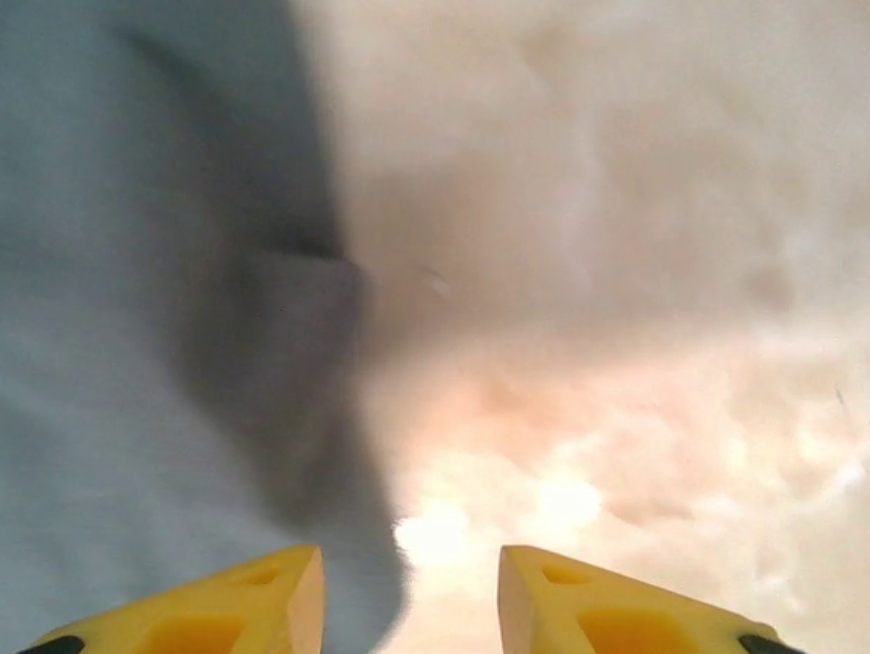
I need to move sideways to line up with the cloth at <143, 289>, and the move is 0.06 meters left.
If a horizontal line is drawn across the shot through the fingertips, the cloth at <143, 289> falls above it.
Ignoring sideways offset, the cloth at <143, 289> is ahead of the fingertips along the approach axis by 0.06 meters.
